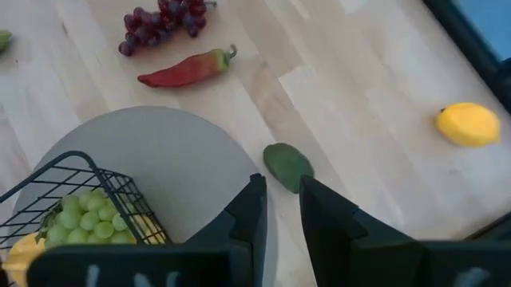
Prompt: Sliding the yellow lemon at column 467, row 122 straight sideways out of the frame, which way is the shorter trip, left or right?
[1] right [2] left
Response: 1

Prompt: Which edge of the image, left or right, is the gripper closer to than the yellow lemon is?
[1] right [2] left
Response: 2

